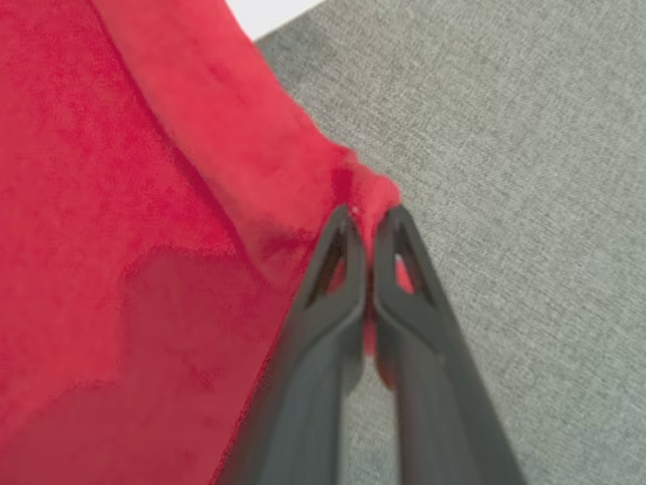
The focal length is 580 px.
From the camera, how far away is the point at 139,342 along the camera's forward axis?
0.15 meters

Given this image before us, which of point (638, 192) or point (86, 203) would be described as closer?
point (86, 203)

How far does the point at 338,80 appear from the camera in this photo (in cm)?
15.7

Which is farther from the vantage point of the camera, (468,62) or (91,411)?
(468,62)

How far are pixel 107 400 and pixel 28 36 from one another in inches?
3.54

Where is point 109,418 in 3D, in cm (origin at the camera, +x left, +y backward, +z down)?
(5.1, -14.4, 4.1)

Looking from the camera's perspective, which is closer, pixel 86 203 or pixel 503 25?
pixel 86 203

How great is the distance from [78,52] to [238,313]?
76mm

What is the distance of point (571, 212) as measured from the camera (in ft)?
0.58

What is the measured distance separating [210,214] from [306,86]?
0.04m

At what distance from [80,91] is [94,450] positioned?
0.09 meters

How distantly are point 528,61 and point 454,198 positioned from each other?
0.05m

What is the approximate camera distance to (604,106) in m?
0.18

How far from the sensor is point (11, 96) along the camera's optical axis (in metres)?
0.14

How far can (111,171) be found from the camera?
0.471 feet

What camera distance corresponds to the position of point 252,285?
15.2cm

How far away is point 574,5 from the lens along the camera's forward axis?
0.579ft

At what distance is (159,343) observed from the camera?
0.15 metres

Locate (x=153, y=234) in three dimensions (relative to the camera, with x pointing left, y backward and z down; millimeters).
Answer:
(42, -146, -2)

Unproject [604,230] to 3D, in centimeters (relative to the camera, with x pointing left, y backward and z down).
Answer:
(-8.8, -17.9, -0.4)

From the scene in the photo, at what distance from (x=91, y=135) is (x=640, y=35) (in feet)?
0.57
